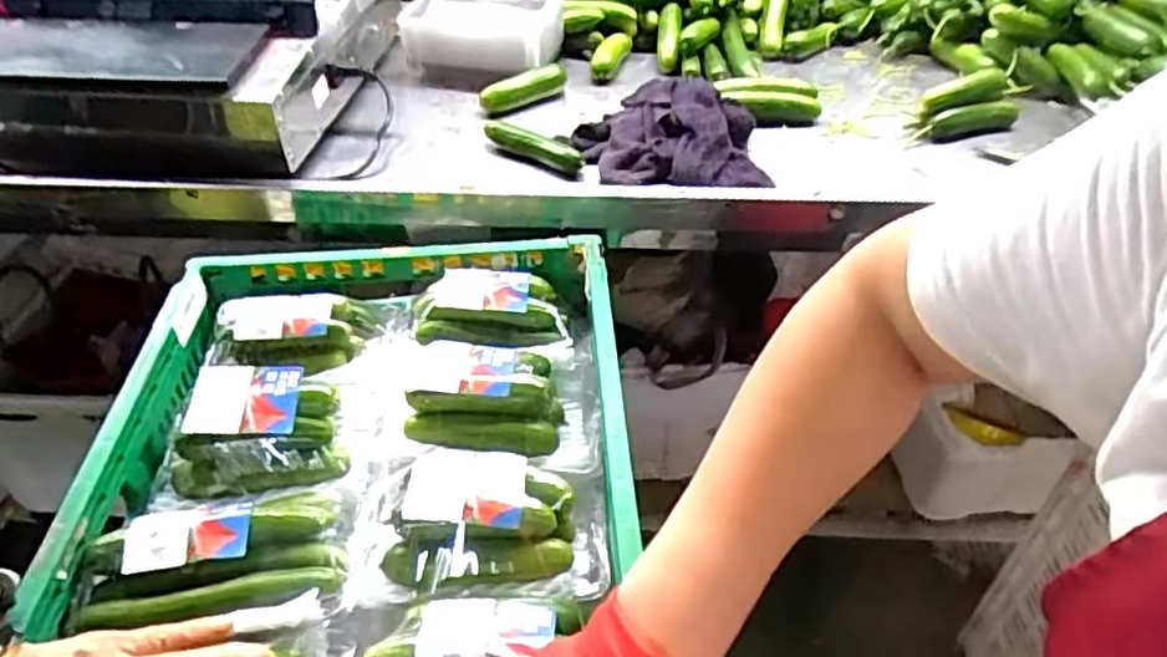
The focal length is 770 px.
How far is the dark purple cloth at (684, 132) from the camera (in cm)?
83.6
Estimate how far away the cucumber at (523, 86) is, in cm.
94.3
